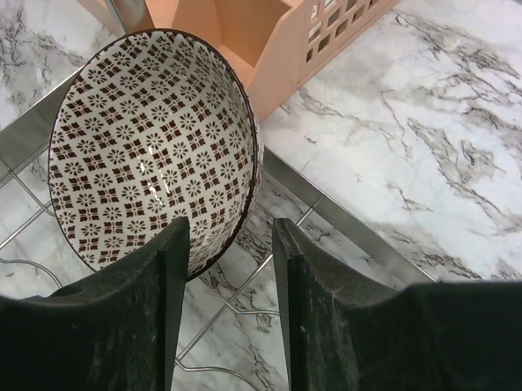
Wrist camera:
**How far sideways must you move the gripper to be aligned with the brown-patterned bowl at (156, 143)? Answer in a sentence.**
In the left-right direction, the brown-patterned bowl is displaced from the claw by 4.4 cm left.

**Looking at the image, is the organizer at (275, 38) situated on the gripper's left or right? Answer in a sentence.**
Measured against the claw, the organizer at (275, 38) lies right.

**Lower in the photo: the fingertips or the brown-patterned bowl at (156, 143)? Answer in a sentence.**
The fingertips are lower in the photo.

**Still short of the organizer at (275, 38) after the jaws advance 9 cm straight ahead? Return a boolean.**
True

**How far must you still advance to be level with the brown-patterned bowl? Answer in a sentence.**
To be level with the brown-patterned bowl, the gripper must still advance 6.3 cm.

